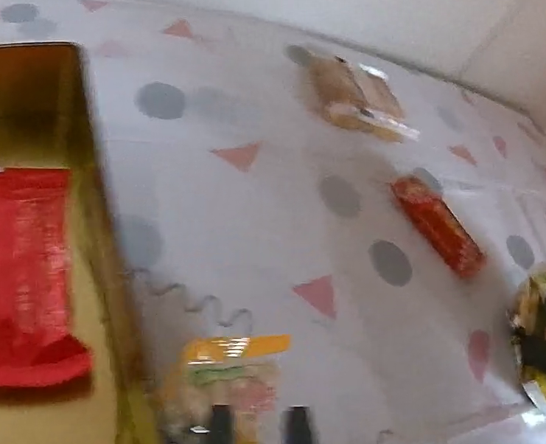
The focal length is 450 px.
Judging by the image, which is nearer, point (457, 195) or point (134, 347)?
point (134, 347)

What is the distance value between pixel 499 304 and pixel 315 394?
173mm

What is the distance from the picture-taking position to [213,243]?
22.6cm

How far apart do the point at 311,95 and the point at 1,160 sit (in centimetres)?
22.1

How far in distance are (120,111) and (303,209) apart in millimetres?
123

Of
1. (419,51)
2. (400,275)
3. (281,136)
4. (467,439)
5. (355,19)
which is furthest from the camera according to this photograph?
(419,51)

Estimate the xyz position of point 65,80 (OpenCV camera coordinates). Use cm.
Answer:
(-10.6, -7.7, 21.1)

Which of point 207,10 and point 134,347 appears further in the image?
point 207,10

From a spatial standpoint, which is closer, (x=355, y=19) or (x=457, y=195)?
(x=457, y=195)

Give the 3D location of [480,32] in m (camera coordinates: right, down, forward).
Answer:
(0.230, -0.221, 0.439)

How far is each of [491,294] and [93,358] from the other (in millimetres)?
262

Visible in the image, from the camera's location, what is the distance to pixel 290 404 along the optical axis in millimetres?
193

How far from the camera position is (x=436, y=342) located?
0.817 feet

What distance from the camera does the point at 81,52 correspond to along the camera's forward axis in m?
0.20

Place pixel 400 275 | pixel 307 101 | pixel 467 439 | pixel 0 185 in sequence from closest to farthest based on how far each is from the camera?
pixel 0 185 → pixel 467 439 → pixel 400 275 → pixel 307 101

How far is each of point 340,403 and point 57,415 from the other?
131 mm

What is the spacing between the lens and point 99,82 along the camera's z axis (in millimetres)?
260

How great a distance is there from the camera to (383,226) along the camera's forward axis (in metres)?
0.28

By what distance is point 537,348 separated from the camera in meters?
0.25

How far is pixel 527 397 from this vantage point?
10.16 inches

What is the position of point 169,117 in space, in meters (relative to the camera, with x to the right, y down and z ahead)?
(-0.062, -0.064, 0.264)

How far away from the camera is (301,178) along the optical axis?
27.7cm

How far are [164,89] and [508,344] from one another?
0.29 meters
